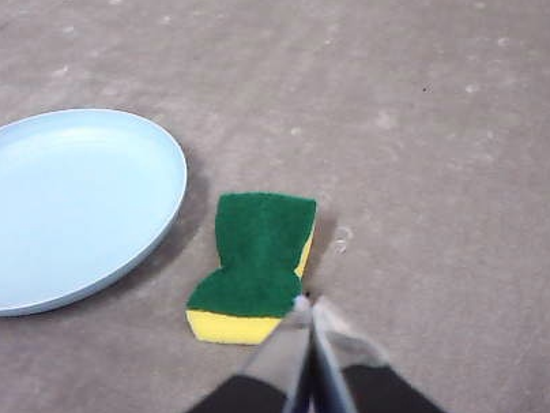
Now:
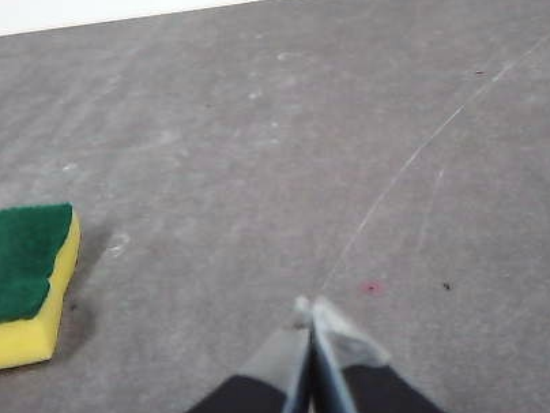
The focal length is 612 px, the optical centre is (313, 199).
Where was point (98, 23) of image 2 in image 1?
out of view
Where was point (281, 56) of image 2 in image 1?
[501, 41]
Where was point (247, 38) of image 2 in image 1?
[466, 5]
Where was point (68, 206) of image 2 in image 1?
[313, 202]
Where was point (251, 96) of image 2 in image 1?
[468, 88]
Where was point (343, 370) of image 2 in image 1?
on the gripper
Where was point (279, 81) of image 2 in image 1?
[498, 77]
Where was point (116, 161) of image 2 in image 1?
[338, 137]
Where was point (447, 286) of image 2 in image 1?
out of view
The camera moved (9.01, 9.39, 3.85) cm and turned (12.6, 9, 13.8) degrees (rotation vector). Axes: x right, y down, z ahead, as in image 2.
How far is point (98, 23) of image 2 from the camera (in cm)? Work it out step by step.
In image 1: out of view, so can't triangulate
Depth: about 77.8 cm
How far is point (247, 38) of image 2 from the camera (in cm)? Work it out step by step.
In image 1: (466, 5)
Lens distortion: small
Without the rotation = (466, 5) rotated by (-12.6, -9, -13.8) degrees = (331, 130)
Shift in y = 130 - 38 = 92 px
Pixels from centre = 130 - 199 = -69 px
Depth = (focal length * move down - pixels from centre * move ahead) / shift = (612 * 9.39 - (-69) * 3.85) / 92 = (5746.68 - (-265.65)) / 92 = 6012.33 / 92 = 65.4 cm
